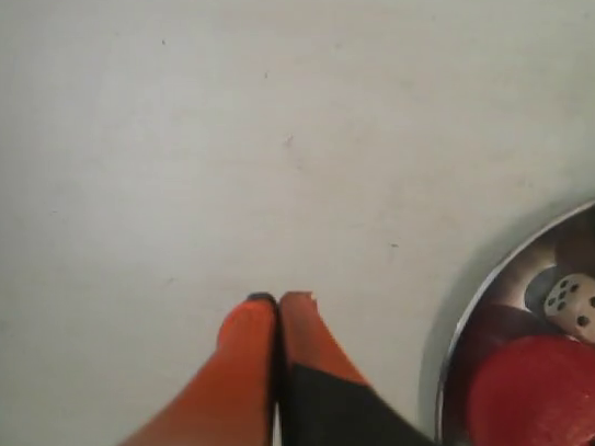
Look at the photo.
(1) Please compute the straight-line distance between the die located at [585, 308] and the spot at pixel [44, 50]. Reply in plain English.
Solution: It's about 33.2 centimetres.
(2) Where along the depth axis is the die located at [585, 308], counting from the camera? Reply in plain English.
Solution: About 28.2 centimetres from the camera.
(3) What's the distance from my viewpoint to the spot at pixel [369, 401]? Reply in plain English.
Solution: About 7.8 centimetres.
